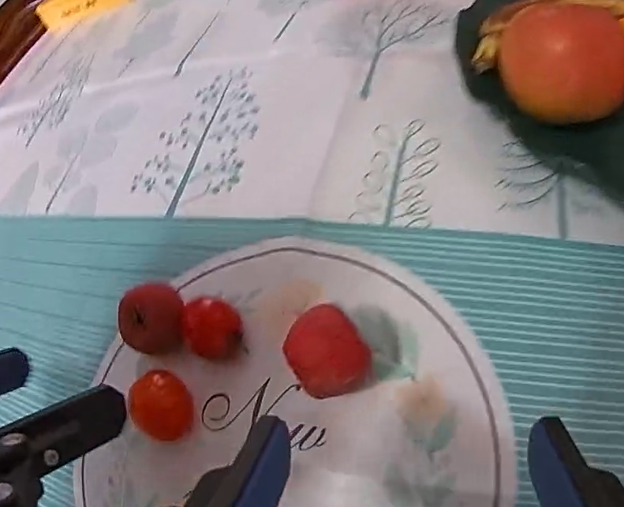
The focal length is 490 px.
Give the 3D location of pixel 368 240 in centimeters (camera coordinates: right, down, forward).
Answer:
(2.5, -0.6, 21.6)

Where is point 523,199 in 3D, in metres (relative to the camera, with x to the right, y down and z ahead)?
(0.094, -0.026, 0.202)

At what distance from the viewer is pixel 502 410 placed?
0.159 m

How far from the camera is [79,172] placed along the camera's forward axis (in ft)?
1.066

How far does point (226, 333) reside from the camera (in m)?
0.193

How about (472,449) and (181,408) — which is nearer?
(472,449)

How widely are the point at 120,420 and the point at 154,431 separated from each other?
1.37 inches

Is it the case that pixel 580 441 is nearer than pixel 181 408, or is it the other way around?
pixel 580 441

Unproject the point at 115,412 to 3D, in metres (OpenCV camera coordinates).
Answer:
(-0.068, 0.051, 0.147)

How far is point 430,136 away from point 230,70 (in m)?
0.166

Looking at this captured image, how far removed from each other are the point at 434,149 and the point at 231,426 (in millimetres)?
161

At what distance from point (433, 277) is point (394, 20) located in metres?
0.208

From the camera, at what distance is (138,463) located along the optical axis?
0.193 metres

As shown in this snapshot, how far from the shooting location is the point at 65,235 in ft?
0.958

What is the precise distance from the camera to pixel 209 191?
0.265 m

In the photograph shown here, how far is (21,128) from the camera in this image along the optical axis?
415mm

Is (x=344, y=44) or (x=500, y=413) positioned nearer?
(x=500, y=413)

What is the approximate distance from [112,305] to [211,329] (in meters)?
0.086

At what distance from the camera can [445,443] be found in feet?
0.523

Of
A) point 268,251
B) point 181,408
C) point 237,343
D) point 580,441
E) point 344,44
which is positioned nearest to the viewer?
point 580,441

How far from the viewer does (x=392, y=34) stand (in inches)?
11.74

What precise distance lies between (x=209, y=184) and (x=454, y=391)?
0.572 ft

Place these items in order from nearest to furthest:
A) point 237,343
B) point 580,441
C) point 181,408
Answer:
point 580,441 → point 181,408 → point 237,343
